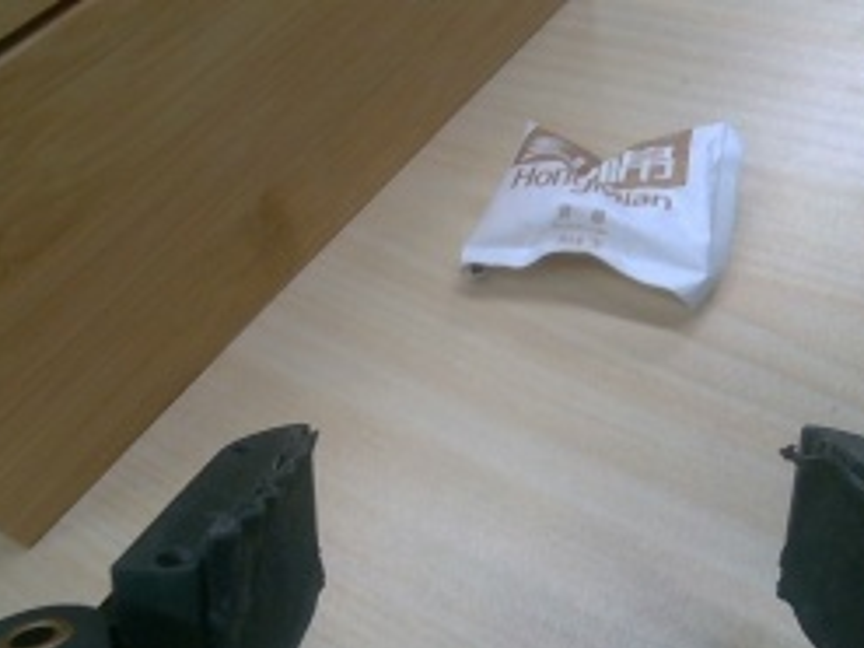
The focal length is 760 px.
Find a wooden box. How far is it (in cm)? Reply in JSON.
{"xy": [57, 225], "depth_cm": 13.1}
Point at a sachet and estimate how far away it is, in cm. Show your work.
Pixel: (610, 204)
Endpoints: (501, 183), (732, 217)
Apparent size = √((732 − 501)² + (217 − 183)²) = 233 px
Actual size ≈ 5.2 cm
Depth = focal length × actual size / apparent size = 760 × 5.2 / 233 = 17.0 cm
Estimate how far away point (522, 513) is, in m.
0.144
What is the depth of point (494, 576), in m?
0.138
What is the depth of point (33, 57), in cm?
11.7
